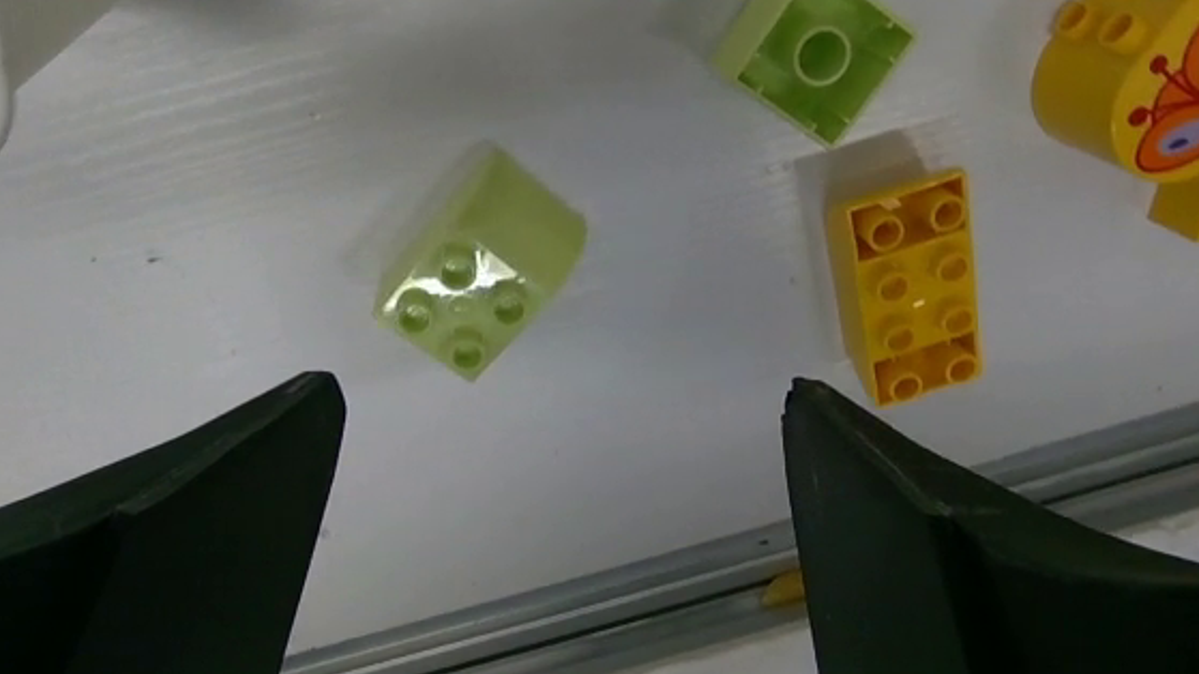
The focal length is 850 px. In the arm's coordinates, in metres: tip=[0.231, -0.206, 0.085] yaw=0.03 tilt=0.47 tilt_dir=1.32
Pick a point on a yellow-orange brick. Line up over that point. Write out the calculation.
Yellow-orange brick: pixel (910, 284)
Spot straight below the gripper: (525, 270)
Error right in the picture ≈ 0.098 m
Error up in the picture ≈ -0.007 m
Picture right, in the arm's axes = (cos(yaw), sin(yaw)) = (cos(0.03), sin(0.03)) = (1.000, 0.030)
Picture up, in the arm's axes = (-sin(yaw), cos(yaw)) = (-0.030, 1.000)
Move = error right · picture right + error up · picture up = 0.098 · (1.000, 0.030) + (-0.007) · (-0.030, 1.000) = (0.098, -0.004) m
Goal = tip + move = (0.231, -0.206) + (0.098, -0.004) = (0.329, -0.210) m
Length of the move = √(0.098² + (-0.004)²) = 0.098 m
Lined up to begin with (within 0.02 m)? 0.098 ≥ 0.02, so no
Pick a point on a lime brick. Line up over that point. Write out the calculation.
Lime brick: pixel (481, 262)
Spot straight below the gripper: (525, 270)
Error right in the picture ≈ -0.010 m
Error up in the picture ≈ 0.002 m
Picture right, in the arm's axes = (cos(yaw), sin(yaw)) = (cos(0.03), sin(0.03)) = (1.000, 0.030)
Picture up, in the arm's axes = (-sin(yaw), cos(yaw)) = (-0.030, 1.000)
Move = error right · picture right + error up · picture up = -0.010 · (1.000, 0.030) + 0.002 · (-0.030, 1.000) = (-0.010, 0.002) m
Goal = tip + move = (0.231, -0.206) + (-0.010, 0.002) = (0.221, -0.204) m
Length of the move = √((-0.010)² + 0.002²) = 0.010 m
Lined up to begin with (within 0.02 m)? 0.010 < 0.02, so yes
